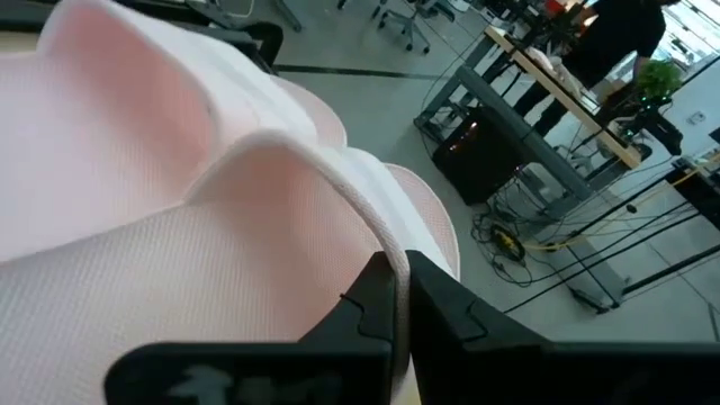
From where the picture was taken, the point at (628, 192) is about 249.6 centimeters away.
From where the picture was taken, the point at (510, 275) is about 218.0 centimeters away.
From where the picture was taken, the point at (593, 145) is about 225.7 centimeters away.
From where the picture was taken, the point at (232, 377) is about 3.5 centimeters away.
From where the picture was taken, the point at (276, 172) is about 12.1 centimeters away.
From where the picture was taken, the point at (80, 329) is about 9.4 centimeters away.
